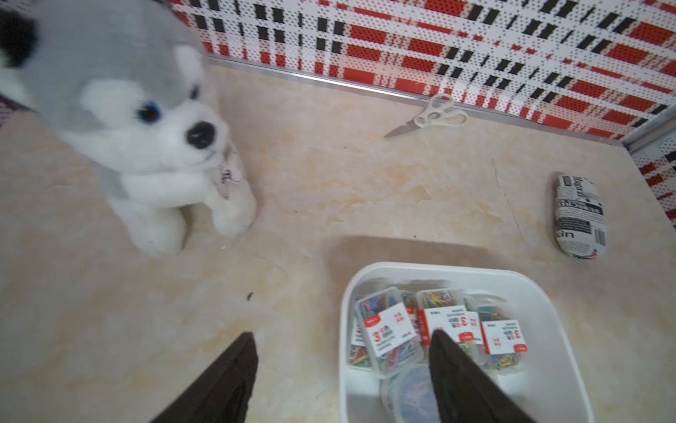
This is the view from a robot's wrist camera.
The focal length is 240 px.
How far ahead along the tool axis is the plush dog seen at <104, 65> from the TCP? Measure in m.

0.088

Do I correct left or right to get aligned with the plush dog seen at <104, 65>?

left

